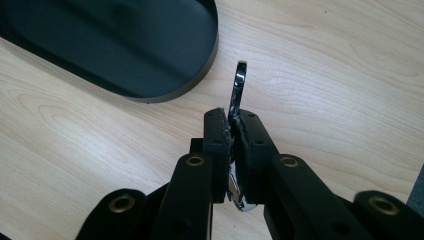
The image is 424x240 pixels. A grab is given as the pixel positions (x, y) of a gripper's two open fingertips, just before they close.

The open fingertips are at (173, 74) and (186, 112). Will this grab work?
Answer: Yes

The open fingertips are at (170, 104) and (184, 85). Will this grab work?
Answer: No

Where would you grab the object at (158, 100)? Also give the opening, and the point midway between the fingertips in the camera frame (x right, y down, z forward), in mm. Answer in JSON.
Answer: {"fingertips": [[173, 84], [181, 105]], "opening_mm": 25, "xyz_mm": [-37, -27, 235]}

